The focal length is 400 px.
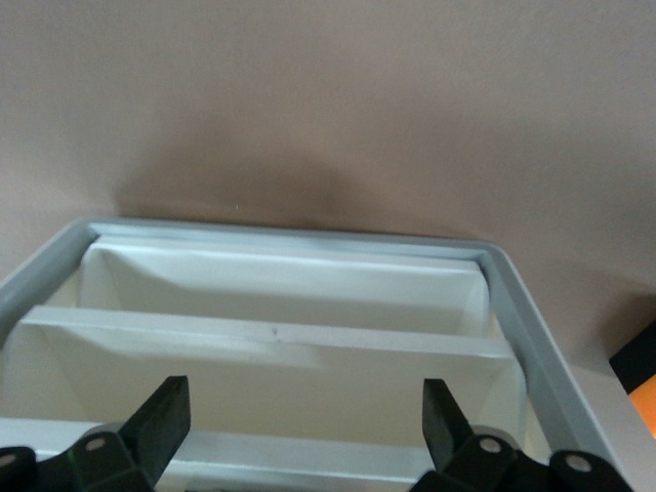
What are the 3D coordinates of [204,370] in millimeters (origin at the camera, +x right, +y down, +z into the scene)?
(-68, 64, 212)

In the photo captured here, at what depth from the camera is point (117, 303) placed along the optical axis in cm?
27.4

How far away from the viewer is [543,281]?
0.276 m

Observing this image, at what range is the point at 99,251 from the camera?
10.01 inches

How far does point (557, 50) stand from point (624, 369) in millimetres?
245

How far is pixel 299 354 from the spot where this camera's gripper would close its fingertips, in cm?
3.7

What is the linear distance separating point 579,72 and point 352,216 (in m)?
0.145

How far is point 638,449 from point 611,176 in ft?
1.023

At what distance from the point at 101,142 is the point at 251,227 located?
10.5 centimetres

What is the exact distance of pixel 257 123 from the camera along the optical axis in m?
0.229

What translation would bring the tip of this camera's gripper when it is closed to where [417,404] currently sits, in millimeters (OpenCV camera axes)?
(57, 21, 51)

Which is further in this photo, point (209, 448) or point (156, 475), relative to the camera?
point (209, 448)

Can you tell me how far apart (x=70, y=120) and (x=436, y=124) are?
217 millimetres

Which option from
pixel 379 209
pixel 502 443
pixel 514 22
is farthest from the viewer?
pixel 379 209

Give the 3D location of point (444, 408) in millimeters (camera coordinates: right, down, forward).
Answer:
(36, 51, 126)

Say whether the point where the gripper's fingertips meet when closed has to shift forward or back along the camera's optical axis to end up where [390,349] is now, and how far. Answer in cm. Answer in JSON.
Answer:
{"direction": "forward", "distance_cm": 3.0}

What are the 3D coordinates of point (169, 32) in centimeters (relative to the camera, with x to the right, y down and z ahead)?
(-8.4, -11.4, 20.6)

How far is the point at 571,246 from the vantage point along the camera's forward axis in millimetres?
258

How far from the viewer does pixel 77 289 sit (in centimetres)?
24.4

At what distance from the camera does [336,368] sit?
20.4 centimetres

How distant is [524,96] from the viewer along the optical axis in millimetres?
209

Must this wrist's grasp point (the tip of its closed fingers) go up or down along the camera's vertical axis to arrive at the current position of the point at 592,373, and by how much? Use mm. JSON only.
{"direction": "down", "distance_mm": 40}

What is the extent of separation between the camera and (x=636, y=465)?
399 mm

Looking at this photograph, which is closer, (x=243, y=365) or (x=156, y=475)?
(x=156, y=475)

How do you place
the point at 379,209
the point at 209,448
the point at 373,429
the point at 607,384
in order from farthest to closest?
the point at 607,384 → the point at 379,209 → the point at 373,429 → the point at 209,448

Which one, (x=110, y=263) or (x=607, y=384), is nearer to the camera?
(x=110, y=263)

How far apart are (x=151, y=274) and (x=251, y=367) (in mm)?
109
